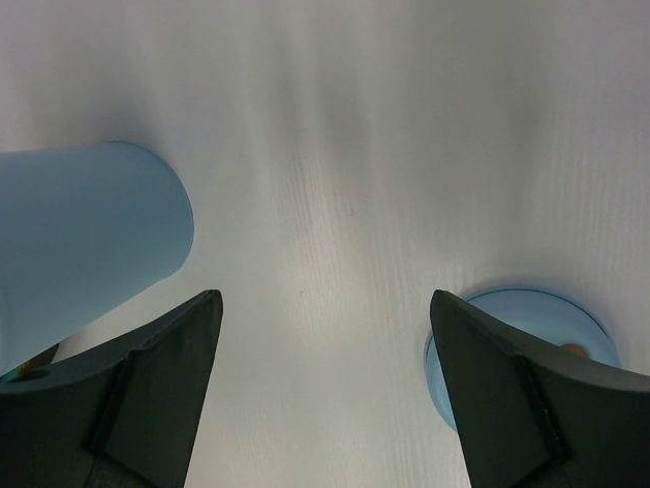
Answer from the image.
Range to the surface at <412, 41>, in centimetres?
Looks like 20.9 centimetres.

Range to the surface at <308, 117>, in centimetres?
Looks like 23.7 centimetres.

Range to the surface at <529, 273>, in centimetres?
Looks like 22.8 centimetres.

